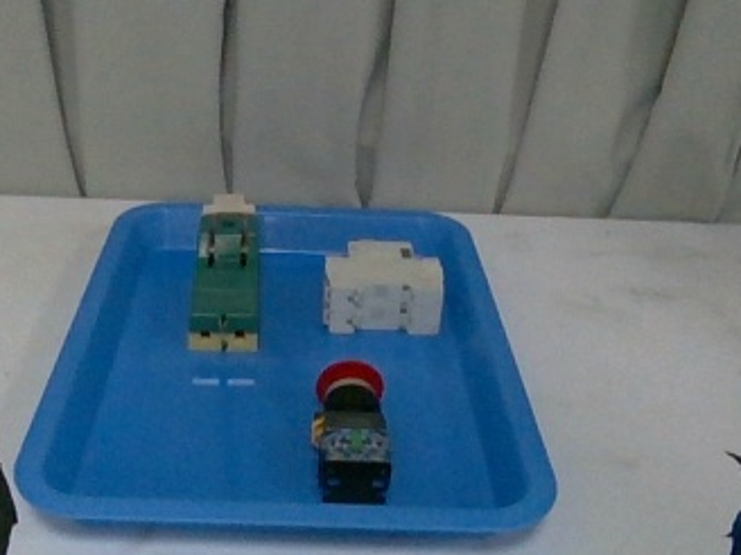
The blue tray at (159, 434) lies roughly 0.413 metres from the fingertips.
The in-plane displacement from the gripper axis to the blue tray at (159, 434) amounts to 0.076 metres left and 0.254 metres down.
